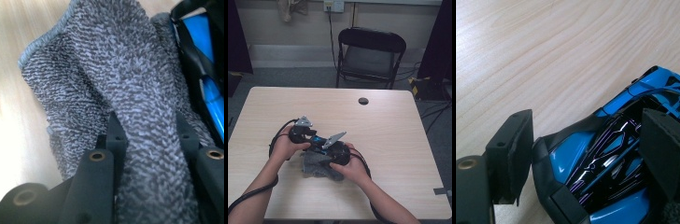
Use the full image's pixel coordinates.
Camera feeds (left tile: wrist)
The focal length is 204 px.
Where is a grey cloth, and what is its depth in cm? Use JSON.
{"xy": [115, 79], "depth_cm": 8.6}
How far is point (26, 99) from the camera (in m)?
0.143
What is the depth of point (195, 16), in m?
0.113
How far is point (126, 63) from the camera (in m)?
0.087
